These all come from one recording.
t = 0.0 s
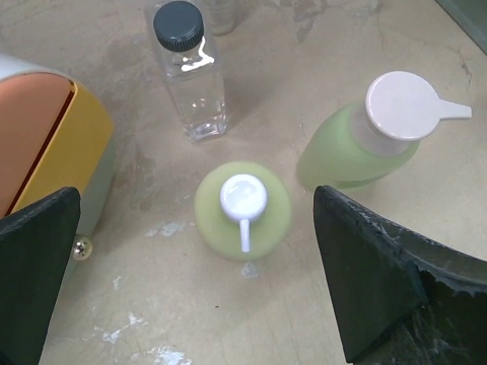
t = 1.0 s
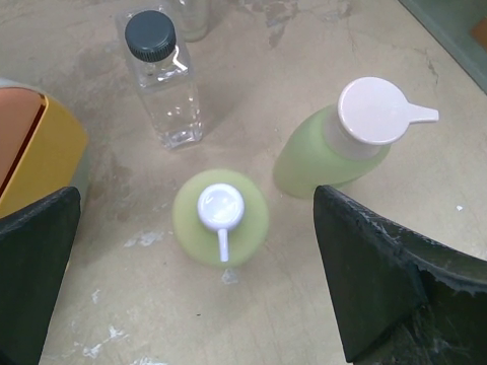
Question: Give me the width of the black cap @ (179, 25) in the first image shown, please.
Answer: 3.5cm

